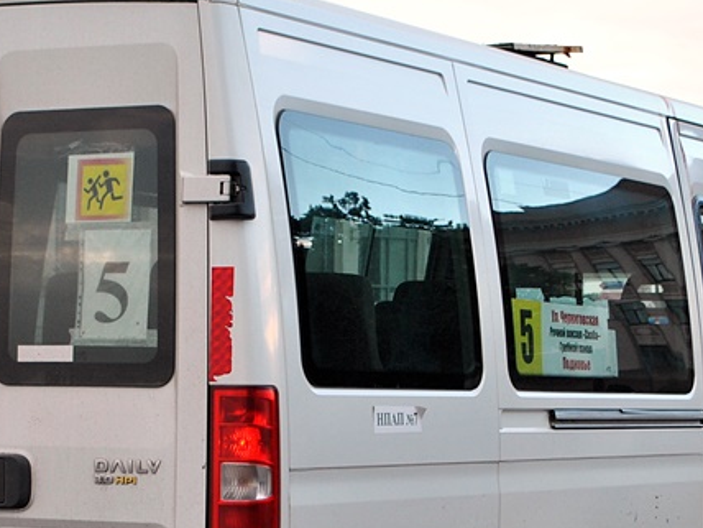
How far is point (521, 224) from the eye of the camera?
6571 millimetres

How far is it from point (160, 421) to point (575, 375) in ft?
6.21

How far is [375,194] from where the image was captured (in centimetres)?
585

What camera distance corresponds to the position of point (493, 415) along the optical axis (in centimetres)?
613

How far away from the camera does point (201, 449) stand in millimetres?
5215

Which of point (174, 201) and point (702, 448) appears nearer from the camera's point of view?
point (174, 201)

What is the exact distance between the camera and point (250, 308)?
206 inches

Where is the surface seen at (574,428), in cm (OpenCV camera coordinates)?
(77, 57, 657)

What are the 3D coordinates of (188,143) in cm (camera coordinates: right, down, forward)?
(-46, -34, 535)

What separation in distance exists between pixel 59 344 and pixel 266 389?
0.66 metres

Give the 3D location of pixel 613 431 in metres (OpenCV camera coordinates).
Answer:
(0.93, 0.60, 6.80)

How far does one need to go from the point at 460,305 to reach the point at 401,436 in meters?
0.60

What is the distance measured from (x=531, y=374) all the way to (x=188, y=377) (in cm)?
155

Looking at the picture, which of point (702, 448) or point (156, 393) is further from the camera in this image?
point (702, 448)

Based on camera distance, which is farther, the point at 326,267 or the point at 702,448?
the point at 702,448

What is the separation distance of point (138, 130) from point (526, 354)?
1.67 metres

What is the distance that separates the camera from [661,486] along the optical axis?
707cm

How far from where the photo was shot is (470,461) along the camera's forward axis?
5985mm

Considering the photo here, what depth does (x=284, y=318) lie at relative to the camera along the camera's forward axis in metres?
5.29

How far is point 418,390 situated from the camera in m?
5.78

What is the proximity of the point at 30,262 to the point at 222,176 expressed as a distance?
2.18 feet
